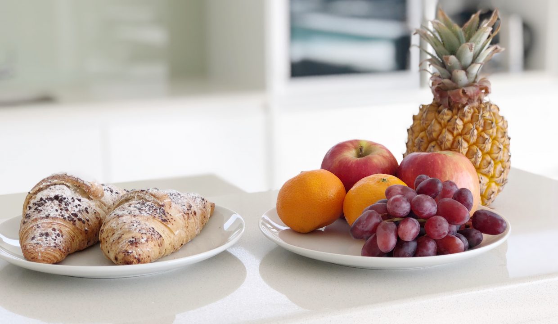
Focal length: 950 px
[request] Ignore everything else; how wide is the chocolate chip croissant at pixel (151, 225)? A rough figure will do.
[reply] 3 inches
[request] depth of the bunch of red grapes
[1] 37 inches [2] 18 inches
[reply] [1] 37 inches
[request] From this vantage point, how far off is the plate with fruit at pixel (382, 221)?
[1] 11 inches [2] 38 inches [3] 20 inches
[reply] [2] 38 inches
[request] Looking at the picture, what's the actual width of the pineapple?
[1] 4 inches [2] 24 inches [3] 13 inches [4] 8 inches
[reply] [1] 4 inches
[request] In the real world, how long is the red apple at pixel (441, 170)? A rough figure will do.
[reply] 4 inches
